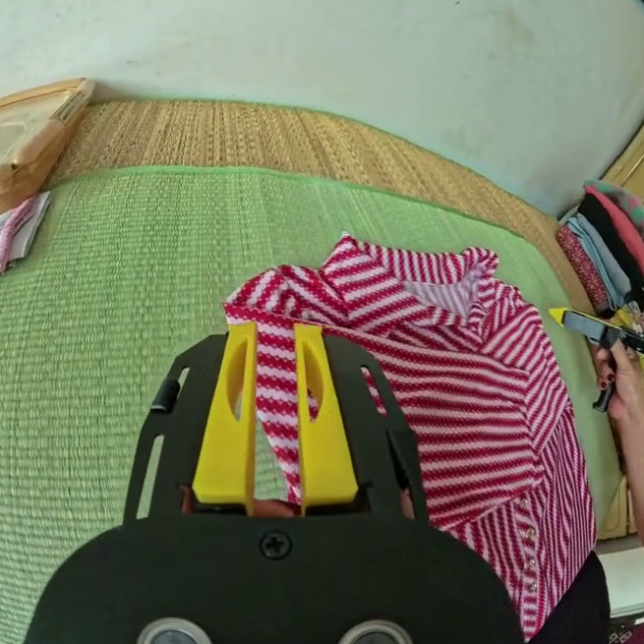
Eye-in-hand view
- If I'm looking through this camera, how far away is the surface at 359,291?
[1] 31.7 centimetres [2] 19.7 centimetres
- [1]
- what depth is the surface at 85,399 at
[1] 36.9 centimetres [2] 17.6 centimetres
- [2]
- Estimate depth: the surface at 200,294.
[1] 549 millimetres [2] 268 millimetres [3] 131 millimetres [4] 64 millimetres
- [2]
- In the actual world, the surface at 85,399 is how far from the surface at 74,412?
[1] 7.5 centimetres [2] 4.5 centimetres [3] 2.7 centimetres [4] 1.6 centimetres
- [4]
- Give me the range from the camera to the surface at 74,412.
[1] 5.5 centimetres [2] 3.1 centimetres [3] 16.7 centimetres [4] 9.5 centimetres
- [3]
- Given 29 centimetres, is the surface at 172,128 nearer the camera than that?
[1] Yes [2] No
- [2]
